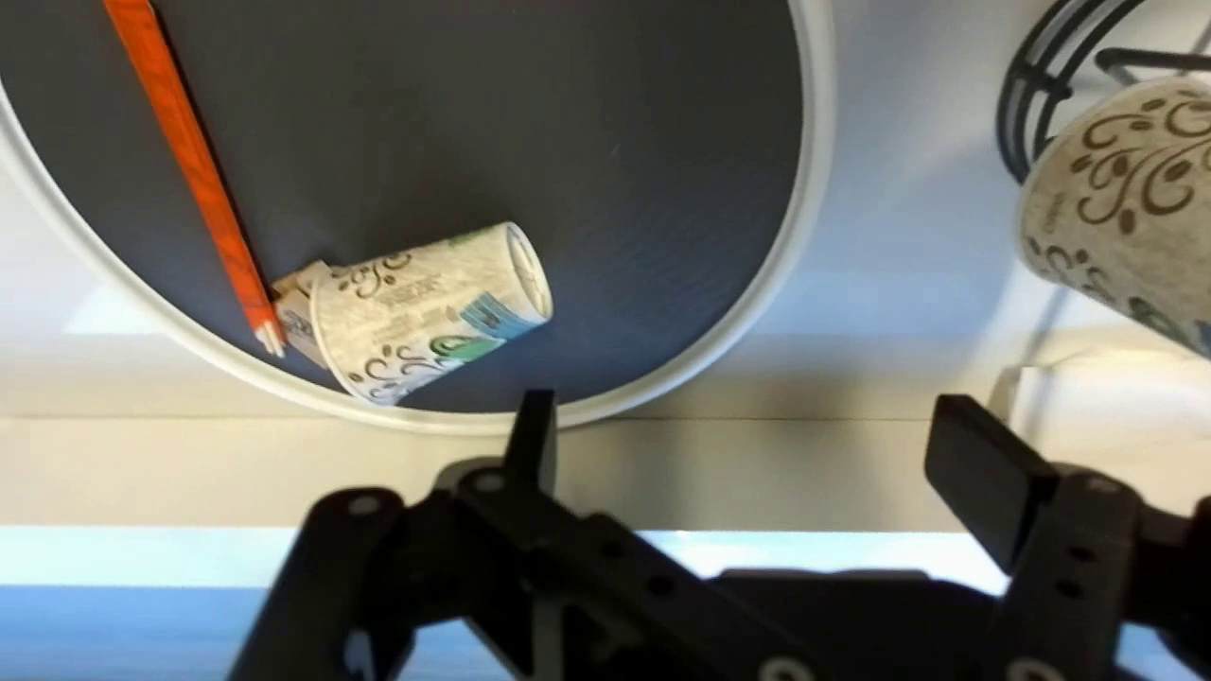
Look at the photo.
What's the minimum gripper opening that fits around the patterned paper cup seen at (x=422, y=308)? roughly 7.1 centimetres
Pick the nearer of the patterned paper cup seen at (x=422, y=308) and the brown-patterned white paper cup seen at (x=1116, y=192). the brown-patterned white paper cup
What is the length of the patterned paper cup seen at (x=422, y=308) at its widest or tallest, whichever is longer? roughly 13.2 centimetres
